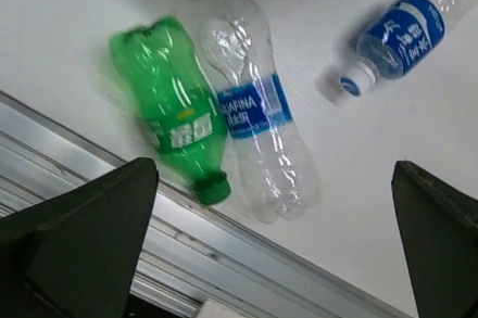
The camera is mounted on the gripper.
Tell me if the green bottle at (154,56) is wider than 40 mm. Yep.
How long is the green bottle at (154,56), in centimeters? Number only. 15.7
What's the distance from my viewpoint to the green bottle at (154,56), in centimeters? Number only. 31.7
